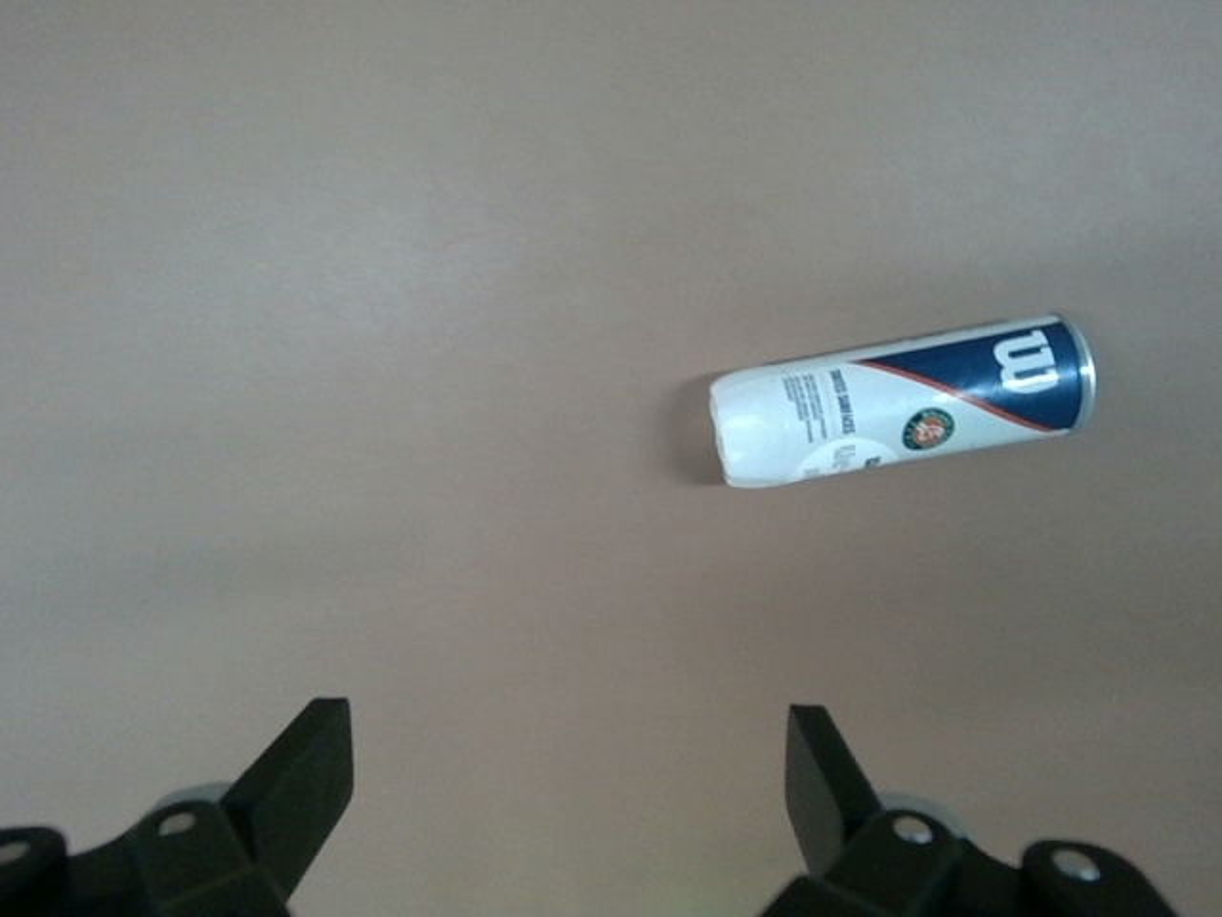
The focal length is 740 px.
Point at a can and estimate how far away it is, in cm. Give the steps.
Pixel: (1003, 383)
Opposite edges: (717, 434), (1093, 368)
Apparent size = sqrt((1093 - 717)**2 + (434 - 368)**2) = 382 px
Physical size ~ 21.6 cm
Distance from the camera = focal length * physical size / apparent size = 740 * 21.6 / 382 = 41.8 cm
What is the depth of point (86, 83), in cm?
47.0
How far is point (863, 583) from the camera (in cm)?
53.1
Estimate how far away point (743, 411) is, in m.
0.44
